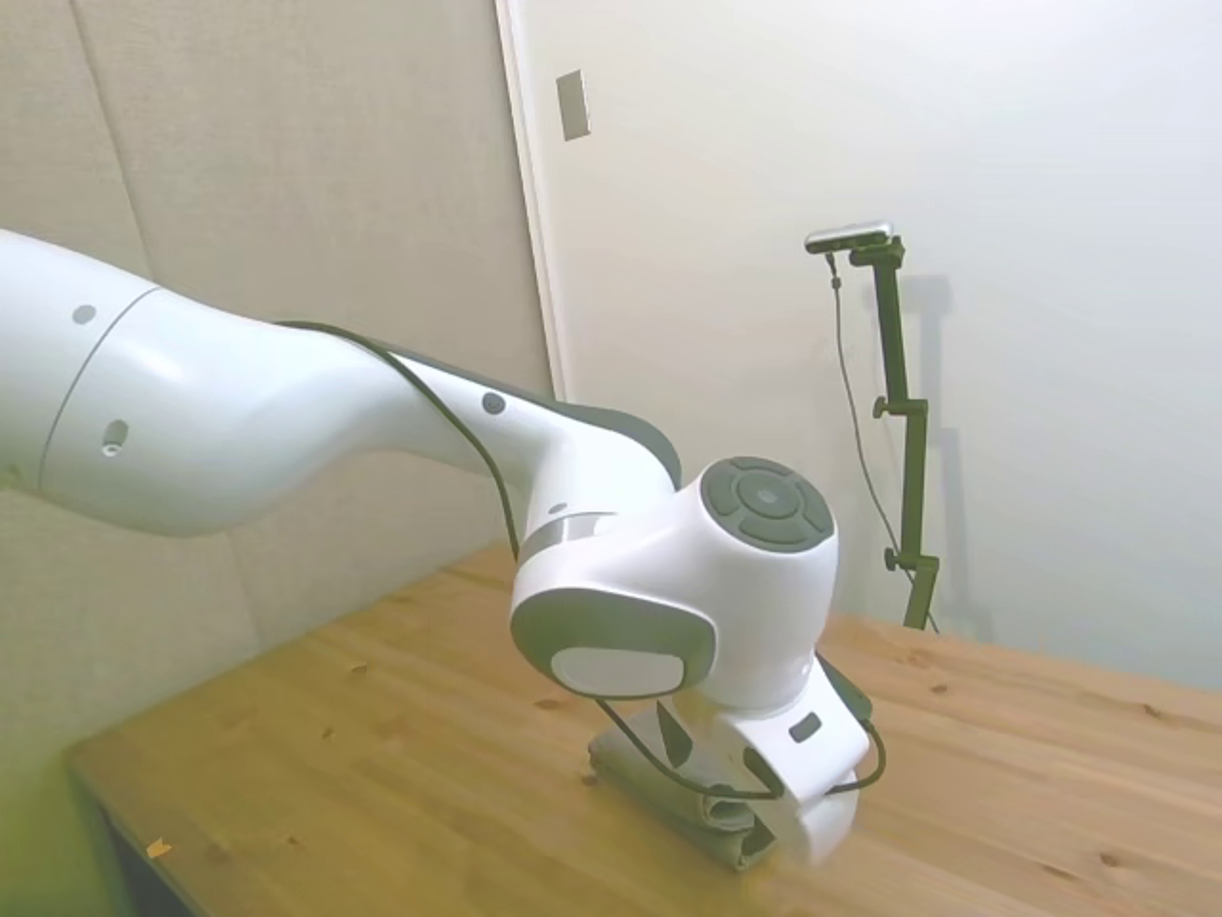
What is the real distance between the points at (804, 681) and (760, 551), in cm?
13.0
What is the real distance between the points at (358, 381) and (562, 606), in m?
0.157
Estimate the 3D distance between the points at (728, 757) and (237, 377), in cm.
38.6
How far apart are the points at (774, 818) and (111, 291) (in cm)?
47.3
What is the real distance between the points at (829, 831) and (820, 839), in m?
0.008
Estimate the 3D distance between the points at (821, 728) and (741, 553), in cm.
15.4
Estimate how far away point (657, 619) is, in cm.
37.7
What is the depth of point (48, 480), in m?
0.313
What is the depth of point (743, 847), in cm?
56.8
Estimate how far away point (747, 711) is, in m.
0.437
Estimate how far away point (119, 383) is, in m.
0.302
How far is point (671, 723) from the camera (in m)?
0.590
